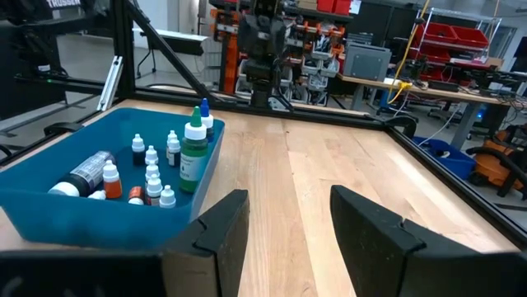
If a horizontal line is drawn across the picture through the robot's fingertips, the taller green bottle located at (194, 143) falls above it.
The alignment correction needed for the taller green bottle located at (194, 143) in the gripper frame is 0.10 m to the left and 0.06 m down.
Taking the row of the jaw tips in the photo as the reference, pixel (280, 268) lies below it.
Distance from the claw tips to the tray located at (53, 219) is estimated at 0.24 m.
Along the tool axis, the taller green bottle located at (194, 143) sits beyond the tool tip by 0.23 m.
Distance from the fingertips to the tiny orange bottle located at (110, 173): 0.28 m.
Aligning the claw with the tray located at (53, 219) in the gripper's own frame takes 0.20 m to the left and 0.08 m down.
